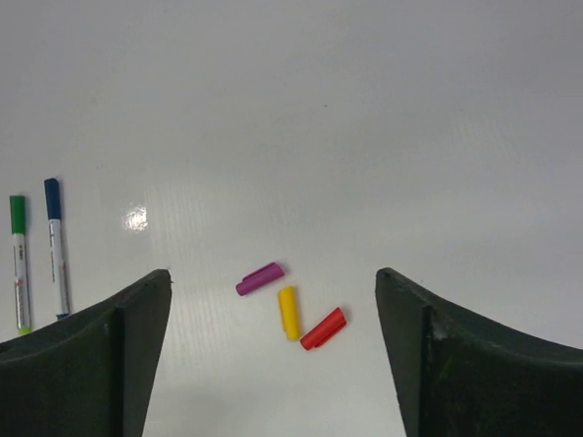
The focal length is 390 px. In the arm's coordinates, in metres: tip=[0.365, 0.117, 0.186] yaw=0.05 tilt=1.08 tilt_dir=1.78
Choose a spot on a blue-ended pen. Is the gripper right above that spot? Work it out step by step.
Blue-ended pen: at (53, 193)
Where the gripper would land: (332, 288)
Offset right in the picture ~ -0.271 m
Offset up in the picture ~ 0.095 m
Picture right, in the arm's axes = (cos(yaw), sin(yaw)) = (cos(0.05), sin(0.05)) = (0.999, 0.050)
Picture up, in the arm's axes = (-sin(yaw), cos(yaw)) = (-0.050, 0.999)
Move = offset right * picture right + offset up * picture up = -0.271 * (0.999, 0.050) + 0.095 * (-0.050, 0.999) = (-0.275, 0.081) m
Target = tip + move = (0.365, 0.117) + (-0.275, 0.081) = (0.090, 0.198) m
Length of the move = sqrt((-0.275)**2 + 0.081**2) = 0.287 m
Lined up (within 0.02 m)? 0.287 >= 0.02, so no
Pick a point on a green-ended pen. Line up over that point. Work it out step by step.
Green-ended pen: at (18, 201)
Where the gripper would land: (332, 288)
Offset right in the picture ~ -0.314 m
Offset up in the picture ~ 0.090 m
Picture right, in the arm's axes = (cos(yaw), sin(yaw)) = (cos(0.05), sin(0.05)) = (0.999, 0.050)
Picture up, in the arm's axes = (-sin(yaw), cos(yaw)) = (-0.050, 0.999)
Move = offset right * picture right + offset up * picture up = -0.314 * (0.999, 0.050) + 0.090 * (-0.050, 0.999) = (-0.318, 0.074) m
Target = tip + move = (0.365, 0.117) + (-0.318, 0.074) = (0.047, 0.191) m
Length of the move = sqrt((-0.318)**2 + 0.074**2) = 0.326 m
Lined up already (within 0.02 m)? 0.326 >= 0.02, so no
